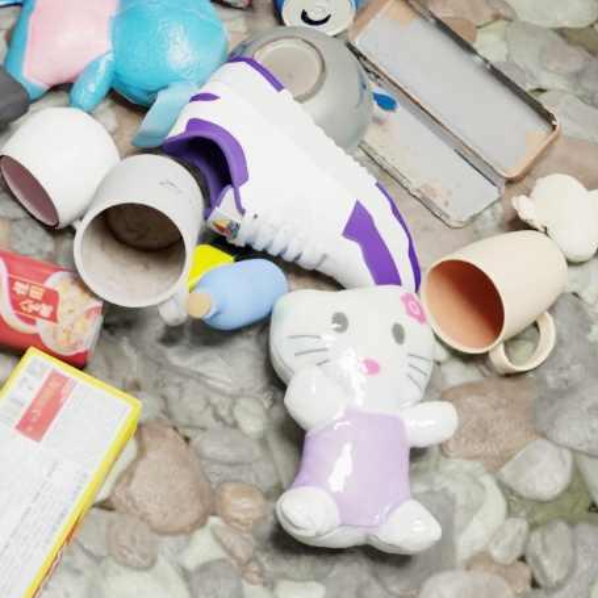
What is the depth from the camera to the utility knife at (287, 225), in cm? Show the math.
Edges: (211, 209), (389, 209)
Actual size across the view ≈ 14.8 cm
Size in the image = 389 − 211 = 178 px
Focal length ≈ 1210 px
Depth = focal length × actual size / size in the image = 1210 × 14.8 / 178 = 100.6 cm
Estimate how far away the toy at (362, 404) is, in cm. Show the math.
Edges: (386, 285), (386, 552)
Actual size across the view ≈ 19.5 cm
Size in the image = 552 − 285 = 267 px
Depth = focal length × actual size / size in the image = 1210 × 19.5 / 267 = 88.4 cm
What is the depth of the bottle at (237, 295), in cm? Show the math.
Edges: (187, 308), (287, 281)
Actual size across the view ≈ 7.7 cm
Size in the image = √((287 − 187)² + (308 − 281)²) = 104 px
Depth = focal length × actual size / size in the image = 1210 × 7.7 / 104 = 89.6 cm
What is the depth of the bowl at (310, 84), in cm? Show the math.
Edges: (239, 43), (361, 141)
Actual size across the view ≈ 13.5 cm
Size in the image = √((361 − 239)² + (141 − 43)²) = 156 px
Depth = focal length × actual size / size in the image = 1210 × 13.5 / 156 = 104.7 cm
